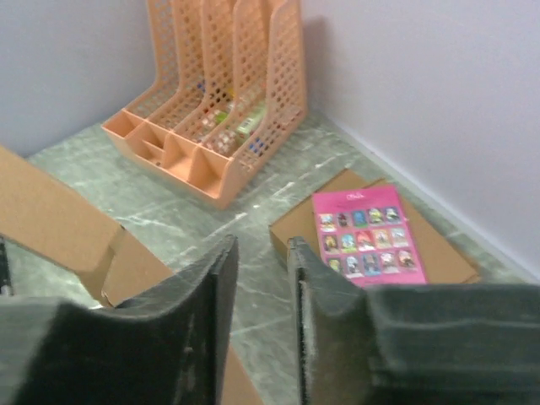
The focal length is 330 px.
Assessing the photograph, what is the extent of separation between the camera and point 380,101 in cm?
60.9

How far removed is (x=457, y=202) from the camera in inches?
22.75

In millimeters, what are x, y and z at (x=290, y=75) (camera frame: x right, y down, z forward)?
(29, -248, 660)

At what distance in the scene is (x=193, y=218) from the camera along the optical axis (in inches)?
25.65

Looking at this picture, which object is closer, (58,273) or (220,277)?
(220,277)

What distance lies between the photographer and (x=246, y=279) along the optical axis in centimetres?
56.3

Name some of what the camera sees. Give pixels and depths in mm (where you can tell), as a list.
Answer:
- paper box (51, 219)
- pink booklet (367, 232): 474 mm

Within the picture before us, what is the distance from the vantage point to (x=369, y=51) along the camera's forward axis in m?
0.565

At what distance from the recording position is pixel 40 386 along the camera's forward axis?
0.030 m

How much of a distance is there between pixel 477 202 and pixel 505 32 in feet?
0.885

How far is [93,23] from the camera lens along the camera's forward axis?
0.756 m

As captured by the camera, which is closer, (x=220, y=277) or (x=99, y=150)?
(x=220, y=277)

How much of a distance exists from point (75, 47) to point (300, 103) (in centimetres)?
54.3

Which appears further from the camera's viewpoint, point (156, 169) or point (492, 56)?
point (156, 169)

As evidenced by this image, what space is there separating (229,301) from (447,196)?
574 millimetres

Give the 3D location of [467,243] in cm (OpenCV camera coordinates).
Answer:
(32.1, 7.3, 55.4)

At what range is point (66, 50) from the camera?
29.88 inches

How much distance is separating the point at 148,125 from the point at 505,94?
63.8 centimetres
